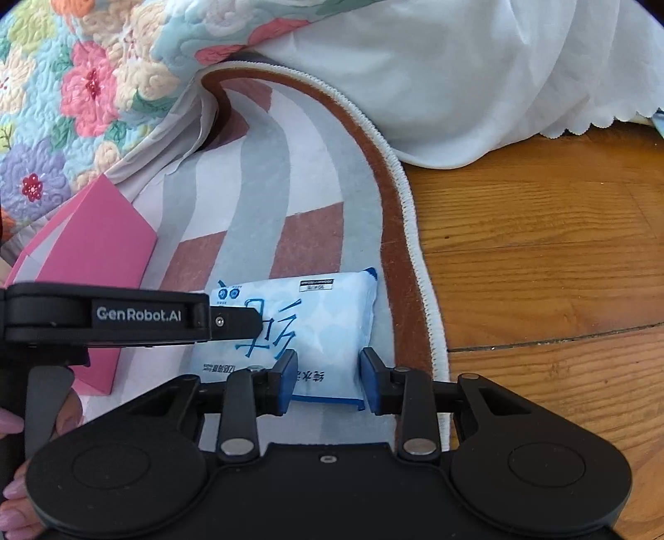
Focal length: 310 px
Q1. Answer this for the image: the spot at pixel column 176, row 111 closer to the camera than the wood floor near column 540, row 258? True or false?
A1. False.

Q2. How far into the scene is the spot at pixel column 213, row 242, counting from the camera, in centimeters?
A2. 28.1 cm.

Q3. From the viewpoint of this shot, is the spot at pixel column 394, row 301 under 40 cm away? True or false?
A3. True.

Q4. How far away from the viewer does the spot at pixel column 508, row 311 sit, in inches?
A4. 6.2 in.

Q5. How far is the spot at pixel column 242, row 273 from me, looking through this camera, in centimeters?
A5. 24.3 cm.

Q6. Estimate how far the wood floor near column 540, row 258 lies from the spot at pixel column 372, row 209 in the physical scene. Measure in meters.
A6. 0.126 m.

